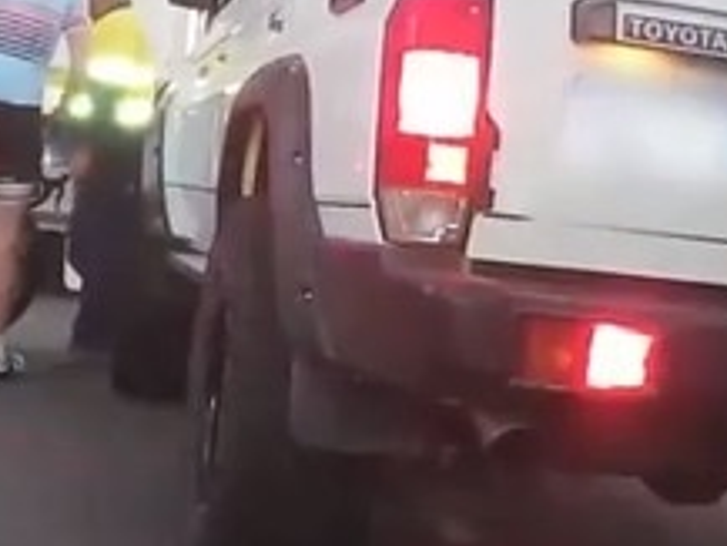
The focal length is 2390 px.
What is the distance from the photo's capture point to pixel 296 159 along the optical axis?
4.53 meters

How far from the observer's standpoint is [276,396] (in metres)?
4.66

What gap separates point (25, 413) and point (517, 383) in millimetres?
4371

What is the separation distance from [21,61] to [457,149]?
5.13 meters

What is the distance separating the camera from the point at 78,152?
9570mm

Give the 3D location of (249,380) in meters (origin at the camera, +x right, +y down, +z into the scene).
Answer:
(-0.22, 0.21, 4.69)

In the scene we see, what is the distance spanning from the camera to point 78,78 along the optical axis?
9282mm

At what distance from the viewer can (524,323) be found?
12.8 feet

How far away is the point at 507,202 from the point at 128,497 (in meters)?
2.83

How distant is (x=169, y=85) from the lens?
27.7 feet

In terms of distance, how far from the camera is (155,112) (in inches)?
343

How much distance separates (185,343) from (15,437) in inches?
48.6

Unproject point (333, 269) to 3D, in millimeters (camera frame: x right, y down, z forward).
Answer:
(-53, -6, 4163)

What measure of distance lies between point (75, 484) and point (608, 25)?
122 inches

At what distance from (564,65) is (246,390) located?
3.47 ft

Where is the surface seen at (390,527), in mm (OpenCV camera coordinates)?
(70, 689, 6547)

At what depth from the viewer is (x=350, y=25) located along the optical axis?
14.5ft

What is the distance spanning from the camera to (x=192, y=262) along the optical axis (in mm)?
6792
